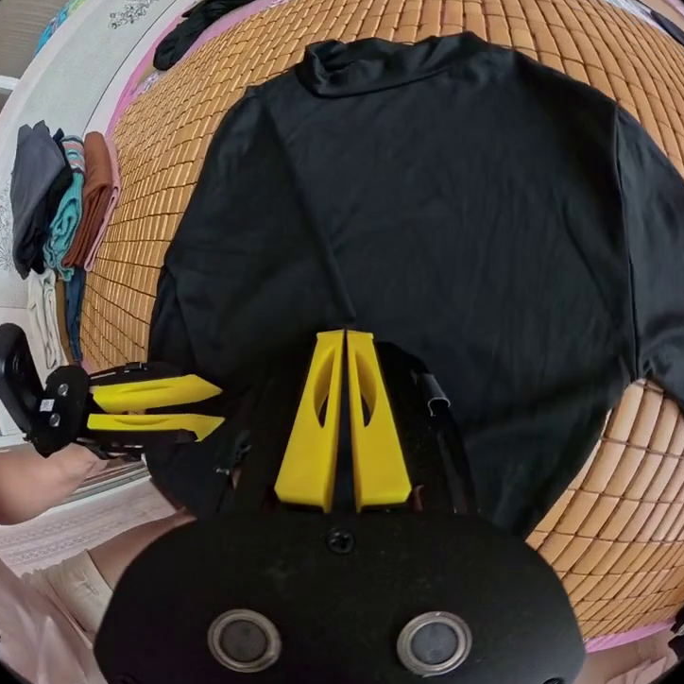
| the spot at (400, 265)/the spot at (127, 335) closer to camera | The spot at (400, 265) |
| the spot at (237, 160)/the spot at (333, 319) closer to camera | The spot at (333, 319) |
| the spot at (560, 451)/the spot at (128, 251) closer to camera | The spot at (560, 451) |
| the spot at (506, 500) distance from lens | 14.2 cm |
